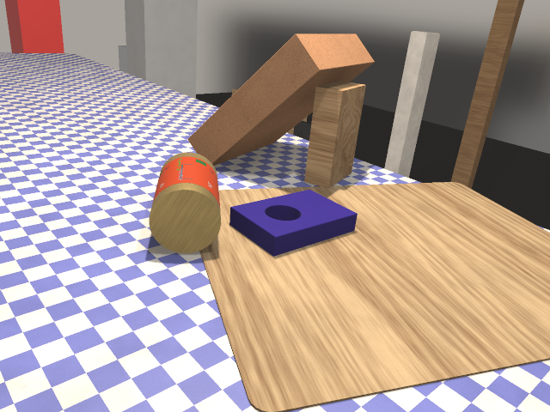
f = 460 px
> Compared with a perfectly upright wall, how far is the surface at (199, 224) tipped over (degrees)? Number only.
0
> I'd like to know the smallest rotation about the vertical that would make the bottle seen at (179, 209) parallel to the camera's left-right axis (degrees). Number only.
82
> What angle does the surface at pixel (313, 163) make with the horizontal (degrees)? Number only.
90
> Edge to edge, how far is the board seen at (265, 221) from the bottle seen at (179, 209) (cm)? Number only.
1.2
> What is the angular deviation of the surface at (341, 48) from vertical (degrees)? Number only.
45
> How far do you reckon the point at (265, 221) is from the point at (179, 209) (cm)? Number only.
8.1
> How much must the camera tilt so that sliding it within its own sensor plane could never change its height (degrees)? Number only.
66
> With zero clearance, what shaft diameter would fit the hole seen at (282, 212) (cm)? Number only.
3.5
